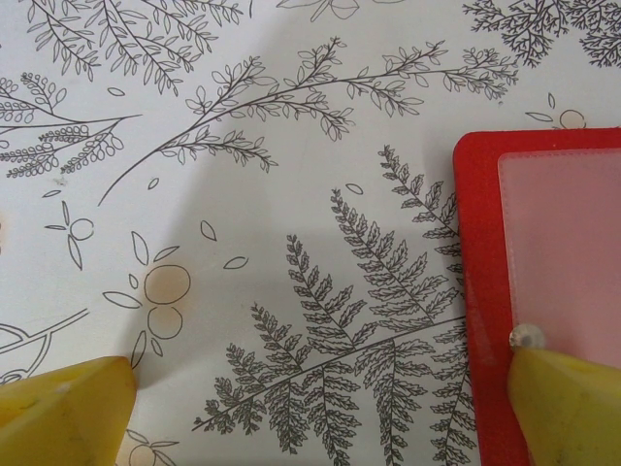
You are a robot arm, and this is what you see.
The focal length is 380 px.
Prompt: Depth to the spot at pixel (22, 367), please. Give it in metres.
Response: 0.099 m

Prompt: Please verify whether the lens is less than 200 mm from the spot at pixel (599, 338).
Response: yes

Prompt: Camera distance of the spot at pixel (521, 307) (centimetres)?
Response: 9.5 cm

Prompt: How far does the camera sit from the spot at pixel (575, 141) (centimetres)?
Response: 10.1 cm

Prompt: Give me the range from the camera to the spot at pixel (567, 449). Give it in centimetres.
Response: 7.4 cm

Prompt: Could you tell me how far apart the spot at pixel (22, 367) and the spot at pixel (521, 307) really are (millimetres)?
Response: 131 mm

